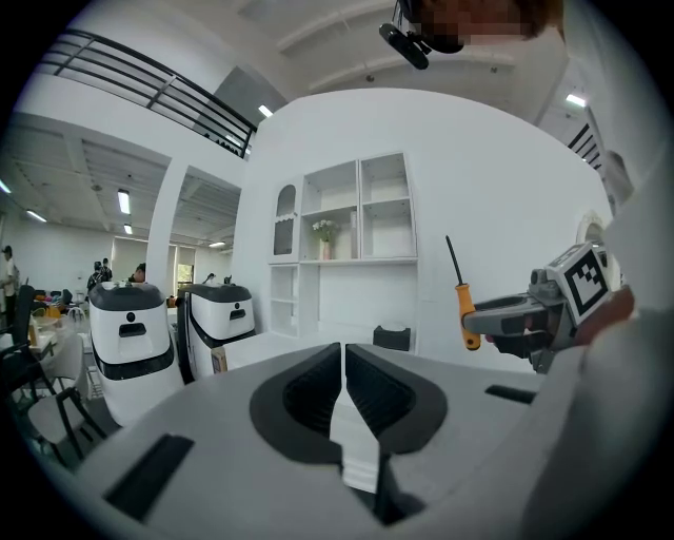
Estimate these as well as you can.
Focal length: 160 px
Input: Point to the screwdriver.
Output: column 466, row 311
